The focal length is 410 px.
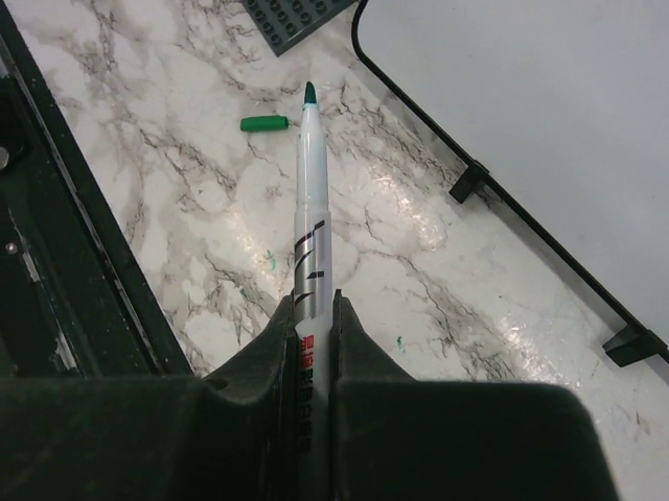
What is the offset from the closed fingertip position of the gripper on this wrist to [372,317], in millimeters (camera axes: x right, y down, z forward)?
(33, 30, 165)

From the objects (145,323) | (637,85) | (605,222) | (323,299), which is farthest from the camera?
(145,323)

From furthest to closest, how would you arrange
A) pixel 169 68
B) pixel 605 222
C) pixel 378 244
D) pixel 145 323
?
pixel 169 68 → pixel 145 323 → pixel 378 244 → pixel 605 222

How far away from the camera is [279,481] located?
0.213 ft

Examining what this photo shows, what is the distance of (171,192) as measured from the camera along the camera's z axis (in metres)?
0.379

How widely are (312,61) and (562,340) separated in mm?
304

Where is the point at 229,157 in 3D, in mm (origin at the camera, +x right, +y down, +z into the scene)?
(-97, -86, 369)

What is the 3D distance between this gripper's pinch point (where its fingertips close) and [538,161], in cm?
18.4

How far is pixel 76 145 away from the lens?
0.420 m

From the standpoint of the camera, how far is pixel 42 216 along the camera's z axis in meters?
0.412

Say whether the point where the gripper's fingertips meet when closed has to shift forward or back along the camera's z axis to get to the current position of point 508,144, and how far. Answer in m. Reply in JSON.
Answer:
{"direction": "forward", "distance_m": 0.113}

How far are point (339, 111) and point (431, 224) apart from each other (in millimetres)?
127

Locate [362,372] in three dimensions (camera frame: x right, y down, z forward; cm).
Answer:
(0.5, 2.4, 8.1)

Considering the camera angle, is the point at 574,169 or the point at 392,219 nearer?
the point at 574,169

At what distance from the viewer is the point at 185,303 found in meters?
0.356

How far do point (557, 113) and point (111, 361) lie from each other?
39.9cm

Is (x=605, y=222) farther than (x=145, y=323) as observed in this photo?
No

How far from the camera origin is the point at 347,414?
0.109 feet

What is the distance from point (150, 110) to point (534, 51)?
0.342 m

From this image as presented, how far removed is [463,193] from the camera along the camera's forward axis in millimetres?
285

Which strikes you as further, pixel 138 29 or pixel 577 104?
pixel 138 29

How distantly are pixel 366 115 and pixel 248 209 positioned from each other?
128mm

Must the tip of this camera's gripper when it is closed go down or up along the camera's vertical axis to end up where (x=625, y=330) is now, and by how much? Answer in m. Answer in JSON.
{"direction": "down", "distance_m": 0.031}

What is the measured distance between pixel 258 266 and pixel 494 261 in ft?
0.613

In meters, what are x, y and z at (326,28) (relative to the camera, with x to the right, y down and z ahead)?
(-0.010, -0.202, 0.366)

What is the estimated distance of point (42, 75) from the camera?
449 millimetres

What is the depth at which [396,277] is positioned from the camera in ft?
1.033
